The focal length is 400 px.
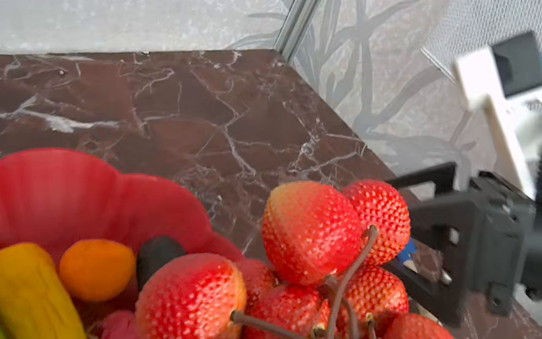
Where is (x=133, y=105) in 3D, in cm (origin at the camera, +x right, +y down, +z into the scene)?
(-15.4, -6.7, 52.5)

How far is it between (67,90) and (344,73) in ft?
1.54

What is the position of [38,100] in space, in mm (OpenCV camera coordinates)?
(-227, -62, 470)

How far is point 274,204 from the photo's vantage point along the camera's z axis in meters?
0.14

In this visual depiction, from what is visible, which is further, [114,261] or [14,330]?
[114,261]

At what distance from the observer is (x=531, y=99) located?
20.7 centimetres

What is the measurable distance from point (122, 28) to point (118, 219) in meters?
0.32

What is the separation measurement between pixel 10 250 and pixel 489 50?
33.1cm

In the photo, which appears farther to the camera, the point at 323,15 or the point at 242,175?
the point at 323,15

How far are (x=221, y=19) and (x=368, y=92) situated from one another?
0.919 ft

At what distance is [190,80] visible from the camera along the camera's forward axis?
61.0 cm

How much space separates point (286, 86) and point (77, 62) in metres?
0.31

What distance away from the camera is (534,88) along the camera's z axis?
0.672ft

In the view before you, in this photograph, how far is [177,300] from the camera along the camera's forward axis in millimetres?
122

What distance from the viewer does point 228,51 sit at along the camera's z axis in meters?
0.72

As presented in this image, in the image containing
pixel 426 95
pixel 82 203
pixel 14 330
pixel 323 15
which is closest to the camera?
pixel 14 330

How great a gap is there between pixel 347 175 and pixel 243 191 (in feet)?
0.64

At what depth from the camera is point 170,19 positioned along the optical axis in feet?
2.12

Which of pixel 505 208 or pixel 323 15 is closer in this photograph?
pixel 505 208

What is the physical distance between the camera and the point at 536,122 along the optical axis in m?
0.21

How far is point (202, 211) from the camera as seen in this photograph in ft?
1.26

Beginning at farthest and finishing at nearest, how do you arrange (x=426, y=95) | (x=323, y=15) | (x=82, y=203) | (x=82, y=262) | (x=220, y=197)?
(x=323, y=15) → (x=426, y=95) → (x=220, y=197) → (x=82, y=203) → (x=82, y=262)

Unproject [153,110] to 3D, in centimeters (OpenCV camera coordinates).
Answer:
(-13.5, -6.4, 53.4)
